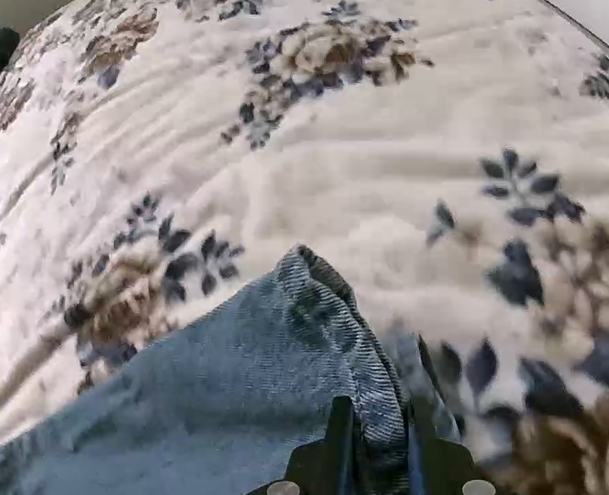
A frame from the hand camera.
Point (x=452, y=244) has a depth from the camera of 0.320 m.
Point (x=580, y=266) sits 0.279 m from the camera.
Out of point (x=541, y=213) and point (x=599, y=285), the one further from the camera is point (x=541, y=213).
